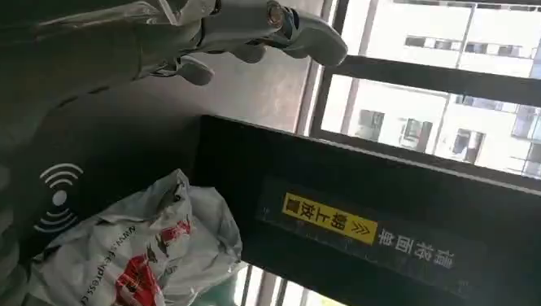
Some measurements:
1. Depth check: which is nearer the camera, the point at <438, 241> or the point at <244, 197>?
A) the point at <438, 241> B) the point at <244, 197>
A
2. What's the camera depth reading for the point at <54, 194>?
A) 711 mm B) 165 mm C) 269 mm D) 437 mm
C
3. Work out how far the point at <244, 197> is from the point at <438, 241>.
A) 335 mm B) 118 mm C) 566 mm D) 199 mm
D
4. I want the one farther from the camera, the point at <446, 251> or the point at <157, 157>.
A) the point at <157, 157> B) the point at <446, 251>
A
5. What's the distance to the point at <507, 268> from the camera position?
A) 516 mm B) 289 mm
B
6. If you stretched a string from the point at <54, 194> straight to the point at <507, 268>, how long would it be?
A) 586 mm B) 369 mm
B
